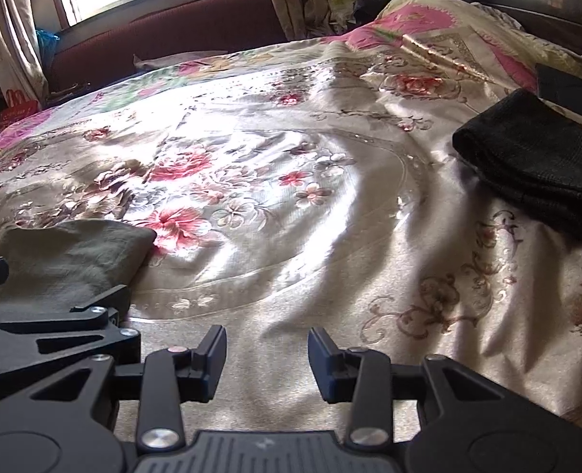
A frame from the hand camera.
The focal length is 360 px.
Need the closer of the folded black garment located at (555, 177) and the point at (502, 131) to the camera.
the folded black garment located at (555, 177)
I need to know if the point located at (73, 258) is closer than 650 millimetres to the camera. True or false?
true
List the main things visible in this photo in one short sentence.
A shiny floral bedspread, folded dark fabric items and a black gripper are in view.
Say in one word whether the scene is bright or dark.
Bright
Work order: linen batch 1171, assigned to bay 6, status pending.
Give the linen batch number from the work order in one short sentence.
The linen batch number is 1171.
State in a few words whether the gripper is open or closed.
It is open.
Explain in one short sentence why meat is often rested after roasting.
Resting helps the meat hold on to its juices when it is sliced.
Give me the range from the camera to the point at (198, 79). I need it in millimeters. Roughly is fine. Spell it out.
eight hundred seventy-six millimetres
